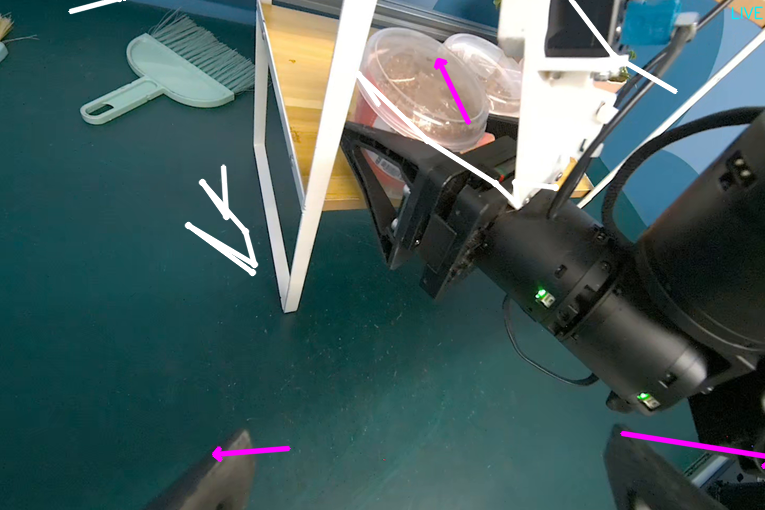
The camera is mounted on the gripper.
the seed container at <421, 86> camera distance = 19cm.
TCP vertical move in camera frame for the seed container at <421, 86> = Up.
